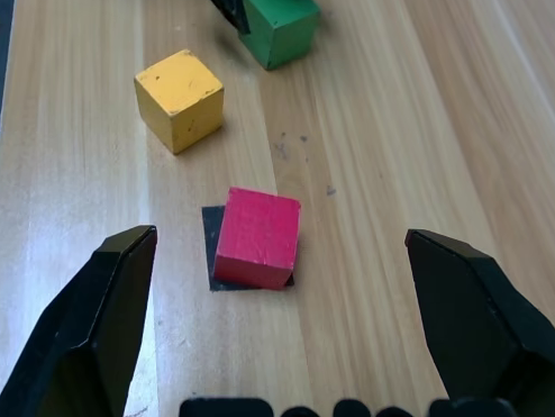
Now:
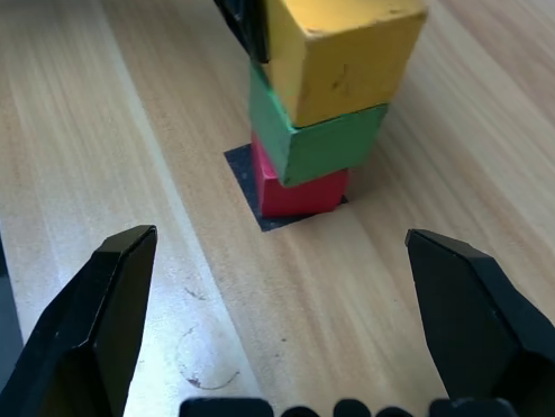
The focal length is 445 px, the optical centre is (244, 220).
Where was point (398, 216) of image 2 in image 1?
[333, 312]
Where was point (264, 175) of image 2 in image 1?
[218, 251]
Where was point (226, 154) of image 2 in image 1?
[203, 209]
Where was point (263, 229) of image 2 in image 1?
[211, 289]
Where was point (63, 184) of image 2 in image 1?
[55, 195]
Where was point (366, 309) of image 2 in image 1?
[274, 388]
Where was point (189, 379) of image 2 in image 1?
hidden
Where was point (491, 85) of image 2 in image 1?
[463, 214]
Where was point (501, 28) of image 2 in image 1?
[493, 162]
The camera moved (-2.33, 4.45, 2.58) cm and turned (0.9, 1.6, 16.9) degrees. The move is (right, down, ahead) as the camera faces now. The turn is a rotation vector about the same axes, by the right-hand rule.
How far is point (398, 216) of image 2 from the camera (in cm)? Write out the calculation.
Match in image 1: (333, 312)
Lens distortion: small
With the camera's turn undone = (333, 312) rotated by (-0.9, -1.6, -16.9) degrees = (344, 291)
Disparity in y = 291 − 216 = 75 px
Pixels from centre = 291 − 220 = 71 px
Depth = (focal length × move down − pixels from centre × move ahead) / disparity = (445 × 4.45 − 71 × 2.58) / 75 = (1980.25 − 183.18) / 75 = 1797.07 / 75 = 24.0 cm
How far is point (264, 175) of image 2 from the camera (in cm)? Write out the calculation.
Match in image 1: (218, 251)
Lens distortion: small
With the camera's turn undone = (218, 251) rotated by (-0.9, -1.6, -16.9) degrees = (217, 266)
Disparity in y = 266 − 175 = 91 px
Pixels from centre = 266 − 220 = 46 px
Depth = (focal length × move down − pixels from centre × move ahead) / disparity = (445 × 4.45 − 46 × 2.58) / 91 = (1980.25 − 118.68) / 91 = 1861.57 / 91 = 20.5 cm
